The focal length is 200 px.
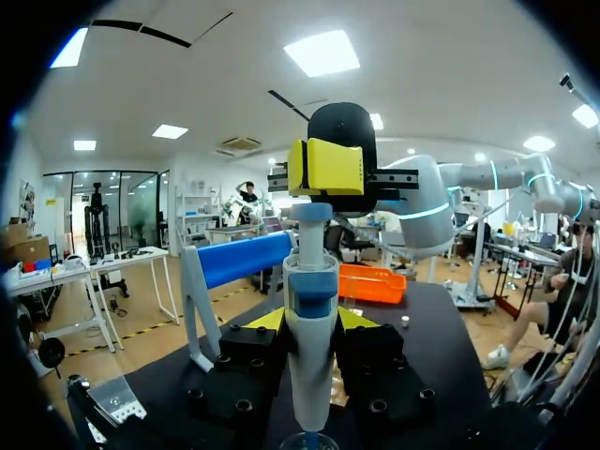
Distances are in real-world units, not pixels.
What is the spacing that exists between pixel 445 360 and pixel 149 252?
201.8cm

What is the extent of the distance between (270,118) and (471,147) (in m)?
4.04

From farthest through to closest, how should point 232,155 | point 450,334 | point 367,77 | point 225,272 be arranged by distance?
point 232,155 → point 367,77 → point 450,334 → point 225,272

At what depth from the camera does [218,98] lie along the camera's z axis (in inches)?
80.32

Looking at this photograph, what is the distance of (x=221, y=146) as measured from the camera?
402.1 centimetres

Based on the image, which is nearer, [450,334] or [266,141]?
[450,334]

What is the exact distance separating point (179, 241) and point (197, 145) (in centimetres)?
229.7

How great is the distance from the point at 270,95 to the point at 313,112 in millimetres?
805

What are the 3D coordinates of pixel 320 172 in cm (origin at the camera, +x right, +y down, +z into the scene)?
(0.4, -2.5, 7.7)

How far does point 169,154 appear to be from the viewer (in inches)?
151.89

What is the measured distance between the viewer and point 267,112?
8.724 feet

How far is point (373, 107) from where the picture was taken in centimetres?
241.4

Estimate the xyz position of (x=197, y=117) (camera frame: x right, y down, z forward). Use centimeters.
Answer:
(-182.2, -189.8, 243.2)

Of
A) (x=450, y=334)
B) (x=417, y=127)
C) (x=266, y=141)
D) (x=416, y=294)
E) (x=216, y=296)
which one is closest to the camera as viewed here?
(x=450, y=334)

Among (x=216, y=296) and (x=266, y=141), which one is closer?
(x=216, y=296)

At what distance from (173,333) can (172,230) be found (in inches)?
140.85

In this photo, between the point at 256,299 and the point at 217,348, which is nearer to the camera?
the point at 217,348

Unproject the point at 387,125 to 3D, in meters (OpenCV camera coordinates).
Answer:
(1.386, -1.961, 2.981)

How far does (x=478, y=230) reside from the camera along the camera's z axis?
1841 millimetres

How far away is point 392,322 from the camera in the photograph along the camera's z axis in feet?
1.72

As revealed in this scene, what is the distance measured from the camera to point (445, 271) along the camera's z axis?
10.144 feet

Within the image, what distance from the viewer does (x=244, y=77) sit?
65.52 inches

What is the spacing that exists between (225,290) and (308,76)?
2881mm
